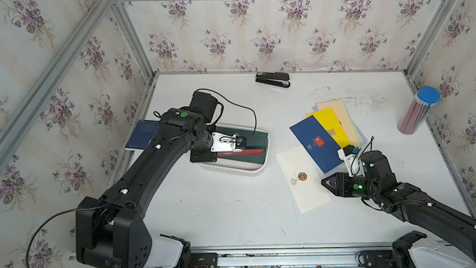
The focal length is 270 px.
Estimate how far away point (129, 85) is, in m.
1.12
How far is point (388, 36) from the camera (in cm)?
114.8
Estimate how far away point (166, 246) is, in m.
0.58
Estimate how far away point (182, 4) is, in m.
1.02
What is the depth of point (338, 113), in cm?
108.4
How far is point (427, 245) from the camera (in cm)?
62.2
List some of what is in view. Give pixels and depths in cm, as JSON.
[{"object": "blue-lidded pencil tube", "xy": [412, 116], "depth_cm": 95.3}, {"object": "black stapler", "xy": [279, 79], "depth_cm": 118.3}]
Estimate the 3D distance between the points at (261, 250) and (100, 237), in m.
0.48
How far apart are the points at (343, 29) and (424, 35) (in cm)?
33.7
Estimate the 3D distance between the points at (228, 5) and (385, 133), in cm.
76.6
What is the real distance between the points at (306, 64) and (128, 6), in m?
0.75
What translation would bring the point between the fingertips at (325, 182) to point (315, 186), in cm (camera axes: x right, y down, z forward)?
-2.6, 2.7, 3.9
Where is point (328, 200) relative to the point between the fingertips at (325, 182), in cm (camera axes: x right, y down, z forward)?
1.0, 6.2, 1.5
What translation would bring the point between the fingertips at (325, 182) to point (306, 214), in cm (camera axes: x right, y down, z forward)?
-6.4, 9.2, -1.8
